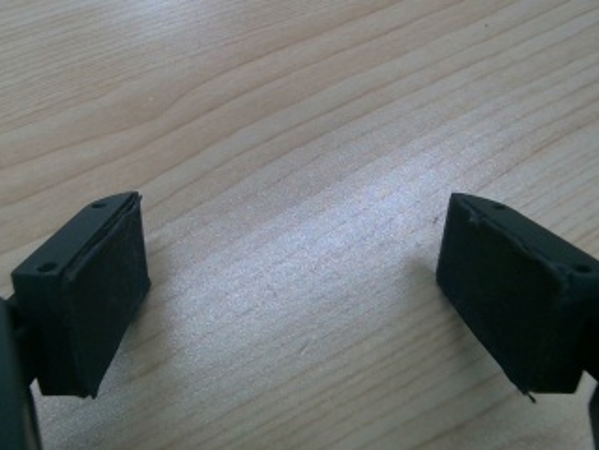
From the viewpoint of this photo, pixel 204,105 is 126 mm away.
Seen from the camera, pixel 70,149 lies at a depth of 115 mm.
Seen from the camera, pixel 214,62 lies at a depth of 134 mm.
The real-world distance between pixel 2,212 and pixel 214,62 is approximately 79 mm.
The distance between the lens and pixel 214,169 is 116 mm.
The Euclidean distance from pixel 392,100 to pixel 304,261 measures 62 mm.
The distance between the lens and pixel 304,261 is 106 mm.
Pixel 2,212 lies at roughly 105 mm from the camera.
